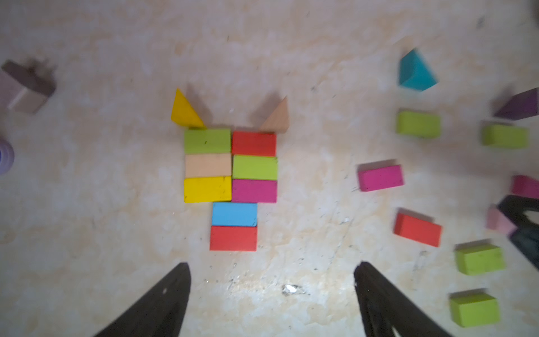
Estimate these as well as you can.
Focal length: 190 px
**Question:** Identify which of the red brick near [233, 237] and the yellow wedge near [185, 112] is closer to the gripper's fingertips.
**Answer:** red brick

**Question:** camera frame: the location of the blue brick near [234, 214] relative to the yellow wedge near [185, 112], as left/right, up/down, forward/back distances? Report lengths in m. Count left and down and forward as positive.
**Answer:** (-0.059, 0.122, 0.013)

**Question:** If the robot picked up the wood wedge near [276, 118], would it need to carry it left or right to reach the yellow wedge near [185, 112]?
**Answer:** left

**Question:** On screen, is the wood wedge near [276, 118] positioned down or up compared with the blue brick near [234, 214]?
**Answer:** up

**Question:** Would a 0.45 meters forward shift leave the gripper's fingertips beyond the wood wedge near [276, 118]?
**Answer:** Yes.

